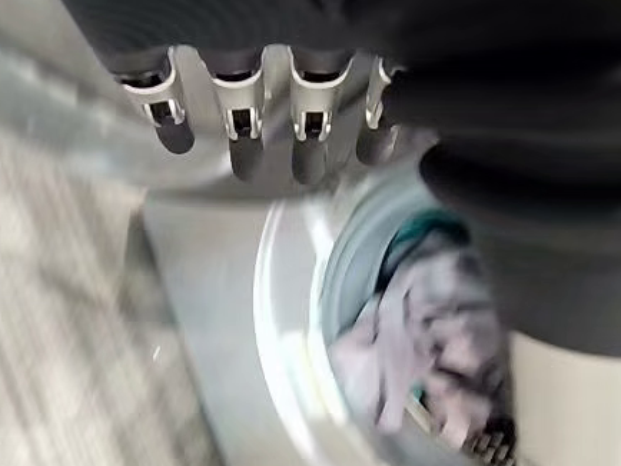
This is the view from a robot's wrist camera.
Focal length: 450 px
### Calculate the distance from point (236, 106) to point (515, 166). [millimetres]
~120 mm

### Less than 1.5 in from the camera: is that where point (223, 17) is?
no

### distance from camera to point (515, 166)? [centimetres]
~6.7 cm

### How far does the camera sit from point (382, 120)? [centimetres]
~16.3 cm

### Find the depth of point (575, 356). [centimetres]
~7.8 cm

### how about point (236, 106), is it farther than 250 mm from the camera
no

